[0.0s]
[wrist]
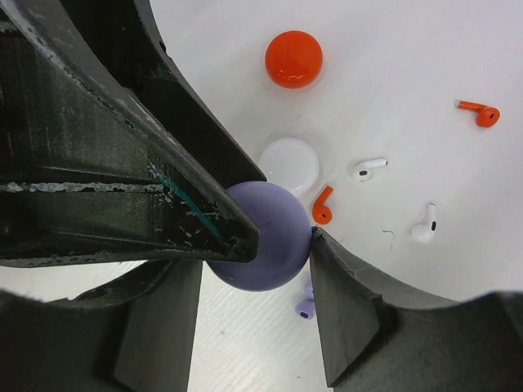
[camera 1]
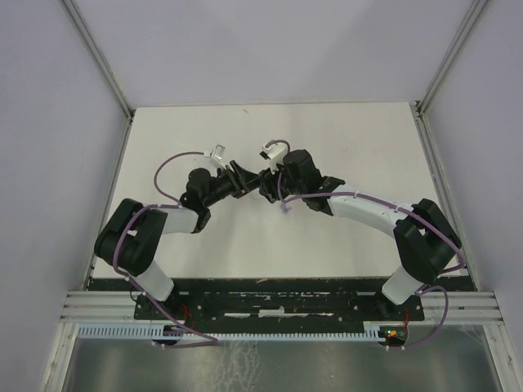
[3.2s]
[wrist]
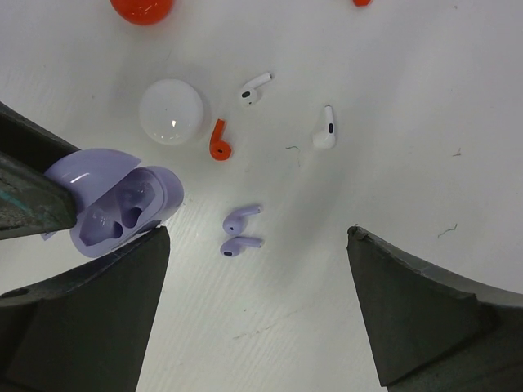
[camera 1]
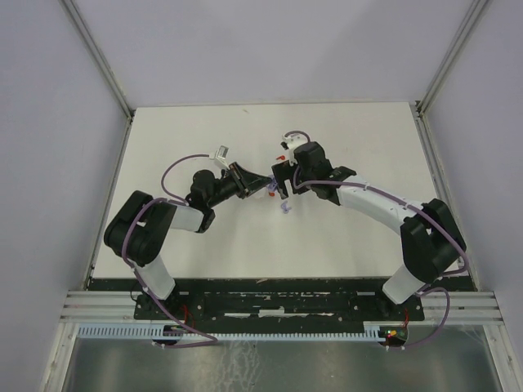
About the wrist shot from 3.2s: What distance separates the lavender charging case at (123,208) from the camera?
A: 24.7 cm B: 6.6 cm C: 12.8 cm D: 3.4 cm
C

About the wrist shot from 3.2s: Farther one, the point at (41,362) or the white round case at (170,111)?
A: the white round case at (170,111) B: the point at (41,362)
A

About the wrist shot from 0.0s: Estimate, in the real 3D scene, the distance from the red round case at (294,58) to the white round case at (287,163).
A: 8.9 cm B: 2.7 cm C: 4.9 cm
A

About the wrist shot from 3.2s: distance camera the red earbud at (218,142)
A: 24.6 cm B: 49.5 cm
A

